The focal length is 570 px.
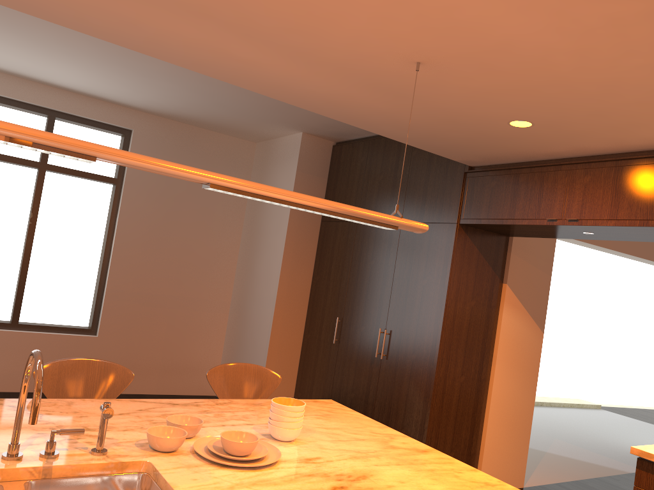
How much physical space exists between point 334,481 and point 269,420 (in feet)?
1.45

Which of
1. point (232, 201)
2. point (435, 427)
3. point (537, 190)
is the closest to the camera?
point (537, 190)

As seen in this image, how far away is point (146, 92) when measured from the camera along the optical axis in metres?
5.26

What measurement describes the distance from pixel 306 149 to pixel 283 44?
330cm

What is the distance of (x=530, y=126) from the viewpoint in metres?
3.21

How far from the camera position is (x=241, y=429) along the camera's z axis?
2.29m

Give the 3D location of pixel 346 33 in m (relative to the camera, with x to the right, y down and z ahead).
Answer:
(0.08, -0.88, 2.36)

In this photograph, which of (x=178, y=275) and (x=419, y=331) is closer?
(x=419, y=331)

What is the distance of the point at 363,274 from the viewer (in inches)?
208

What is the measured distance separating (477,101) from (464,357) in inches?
91.3

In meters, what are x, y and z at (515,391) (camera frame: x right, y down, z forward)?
(1.62, 1.25, 4.85)

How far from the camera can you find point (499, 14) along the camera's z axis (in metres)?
2.01

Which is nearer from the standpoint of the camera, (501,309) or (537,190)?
(537,190)

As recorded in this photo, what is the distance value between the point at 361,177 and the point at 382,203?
0.47 m

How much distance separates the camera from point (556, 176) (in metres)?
3.77

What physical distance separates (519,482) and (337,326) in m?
2.10

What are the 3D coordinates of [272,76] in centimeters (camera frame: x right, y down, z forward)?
(-29, -90, 303)

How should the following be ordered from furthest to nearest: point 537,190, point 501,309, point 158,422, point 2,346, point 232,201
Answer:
point 232,201 > point 2,346 > point 501,309 > point 537,190 > point 158,422

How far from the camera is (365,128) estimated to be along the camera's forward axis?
3.79m

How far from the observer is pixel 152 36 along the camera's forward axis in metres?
2.72

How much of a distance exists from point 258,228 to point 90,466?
4689 mm

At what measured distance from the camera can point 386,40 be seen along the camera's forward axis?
236cm
